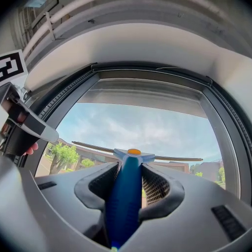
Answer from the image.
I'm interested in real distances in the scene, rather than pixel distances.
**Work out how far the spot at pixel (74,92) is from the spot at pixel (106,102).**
Around 8.3 in

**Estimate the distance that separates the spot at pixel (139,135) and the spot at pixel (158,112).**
Around 7.1 in

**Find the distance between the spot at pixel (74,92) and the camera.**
Around 11.8 in

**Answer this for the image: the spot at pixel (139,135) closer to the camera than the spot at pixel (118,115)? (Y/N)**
Y

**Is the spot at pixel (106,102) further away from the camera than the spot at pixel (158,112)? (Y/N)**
Y

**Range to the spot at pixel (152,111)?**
Around 16.1 in

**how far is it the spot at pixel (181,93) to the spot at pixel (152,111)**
Around 11.4 in

